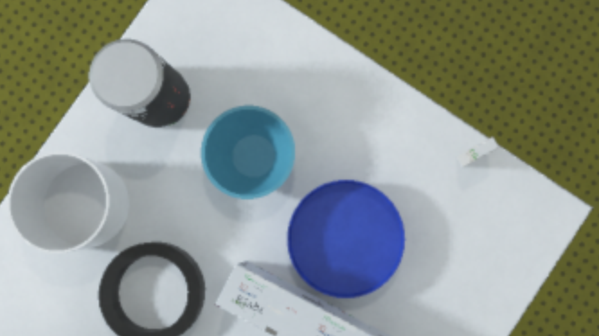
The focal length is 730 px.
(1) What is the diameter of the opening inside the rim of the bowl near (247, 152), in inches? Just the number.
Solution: 3.3
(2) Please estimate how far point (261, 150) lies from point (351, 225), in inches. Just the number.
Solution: 4.8
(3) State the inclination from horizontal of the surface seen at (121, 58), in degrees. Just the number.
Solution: 0
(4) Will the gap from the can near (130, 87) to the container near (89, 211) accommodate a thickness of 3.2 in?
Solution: No.
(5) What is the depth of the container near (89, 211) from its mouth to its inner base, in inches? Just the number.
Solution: 2.8
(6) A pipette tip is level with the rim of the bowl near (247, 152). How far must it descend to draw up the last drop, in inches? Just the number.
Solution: 1.7
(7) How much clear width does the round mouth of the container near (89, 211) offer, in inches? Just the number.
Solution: 3.6
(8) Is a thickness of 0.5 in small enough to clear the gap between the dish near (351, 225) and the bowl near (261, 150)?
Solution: Yes.
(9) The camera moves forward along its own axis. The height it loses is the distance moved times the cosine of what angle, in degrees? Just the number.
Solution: 6
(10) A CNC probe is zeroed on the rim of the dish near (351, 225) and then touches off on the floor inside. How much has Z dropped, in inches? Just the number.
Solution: 0.8
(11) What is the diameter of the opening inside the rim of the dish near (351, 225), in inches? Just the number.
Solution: 4.5
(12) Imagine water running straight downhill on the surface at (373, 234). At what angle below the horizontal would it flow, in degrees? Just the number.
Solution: 0
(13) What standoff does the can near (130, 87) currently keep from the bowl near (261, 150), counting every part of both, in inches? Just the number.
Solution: 1.5
